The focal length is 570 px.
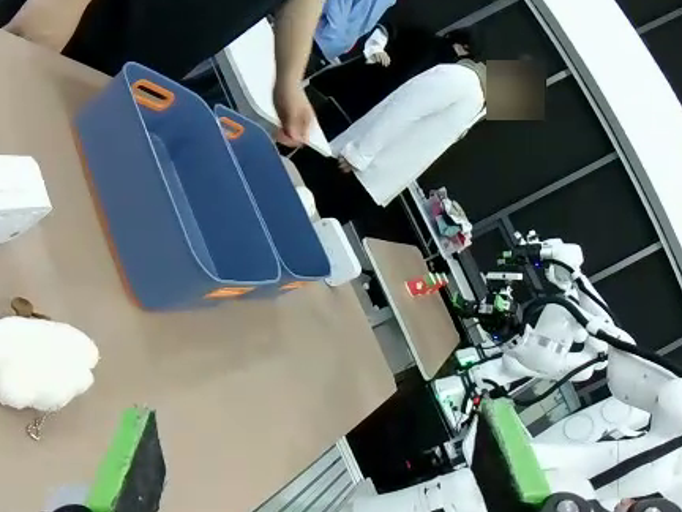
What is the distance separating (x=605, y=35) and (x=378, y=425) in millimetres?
3294

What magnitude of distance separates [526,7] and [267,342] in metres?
4.131

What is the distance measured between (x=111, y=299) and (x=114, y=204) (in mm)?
102

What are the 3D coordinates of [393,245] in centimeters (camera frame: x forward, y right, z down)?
(254.0, 23.6, -4.6)

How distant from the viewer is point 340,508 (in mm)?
1037

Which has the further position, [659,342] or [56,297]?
[659,342]

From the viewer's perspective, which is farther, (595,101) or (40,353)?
(595,101)

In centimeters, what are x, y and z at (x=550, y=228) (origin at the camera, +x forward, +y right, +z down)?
(417.7, 159.7, -21.3)

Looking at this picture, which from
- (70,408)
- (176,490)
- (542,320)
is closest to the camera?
(70,408)

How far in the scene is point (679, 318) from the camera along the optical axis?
3767 millimetres

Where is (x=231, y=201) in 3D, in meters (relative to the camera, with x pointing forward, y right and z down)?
(0.730, -0.142, -0.071)

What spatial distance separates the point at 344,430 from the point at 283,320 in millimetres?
201

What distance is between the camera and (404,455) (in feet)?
6.750

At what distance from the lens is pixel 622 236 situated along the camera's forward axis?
13.013ft

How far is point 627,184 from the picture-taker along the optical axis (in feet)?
12.965

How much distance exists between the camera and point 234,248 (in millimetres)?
731

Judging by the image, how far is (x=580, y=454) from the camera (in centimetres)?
89.6

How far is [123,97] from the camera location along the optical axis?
1.837 ft

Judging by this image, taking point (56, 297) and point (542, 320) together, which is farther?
point (542, 320)

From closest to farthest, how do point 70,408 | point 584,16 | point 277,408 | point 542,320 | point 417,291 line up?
point 70,408 → point 277,408 → point 542,320 → point 417,291 → point 584,16

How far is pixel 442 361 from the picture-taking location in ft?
7.805

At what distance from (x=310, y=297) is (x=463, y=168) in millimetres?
3630

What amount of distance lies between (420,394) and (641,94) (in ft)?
9.749
